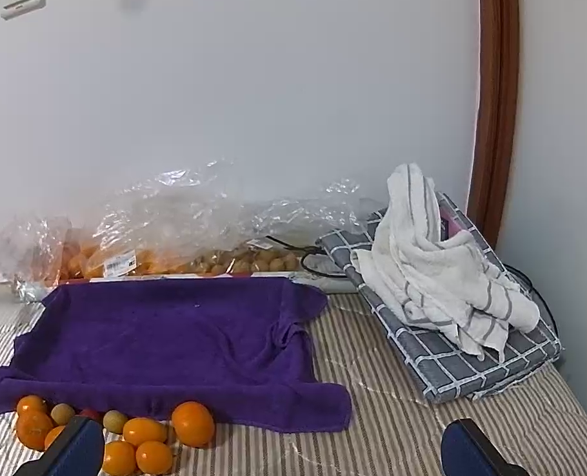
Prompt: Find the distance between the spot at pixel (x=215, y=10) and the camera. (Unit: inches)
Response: 21.4 inches.

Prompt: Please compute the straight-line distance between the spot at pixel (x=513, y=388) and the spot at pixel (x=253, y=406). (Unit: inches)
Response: 11.8 inches.

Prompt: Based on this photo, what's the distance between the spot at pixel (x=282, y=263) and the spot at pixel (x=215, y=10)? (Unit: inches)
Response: 16.4 inches.

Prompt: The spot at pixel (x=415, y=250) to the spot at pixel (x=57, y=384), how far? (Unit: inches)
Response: 16.7 inches.

